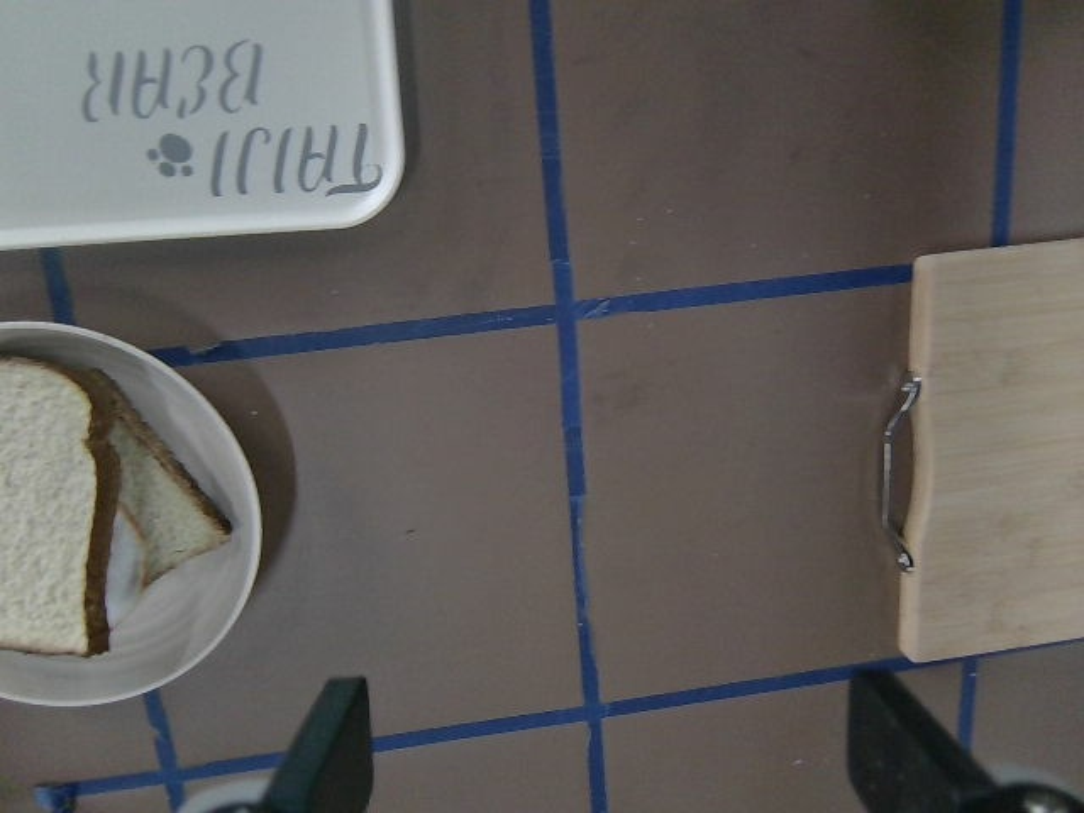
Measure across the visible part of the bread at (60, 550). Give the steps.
True span ≈ 13.2 cm
Edge pixels: (60, 368), (60, 652)
Span in pixels = 652 − 368 = 284 px
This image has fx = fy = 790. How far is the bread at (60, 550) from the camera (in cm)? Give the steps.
Depth = focal length × true span ÷ span in pixels = 790 × 13.2 ÷ 284 = 36.7 cm
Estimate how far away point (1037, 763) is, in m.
0.51
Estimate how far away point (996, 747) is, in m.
0.50
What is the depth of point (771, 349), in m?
0.42
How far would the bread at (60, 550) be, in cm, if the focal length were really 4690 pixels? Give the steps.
Depth = focal length × true span ÷ span in pixels = 4690 × 13.2 ÷ 284 = 218.0 cm
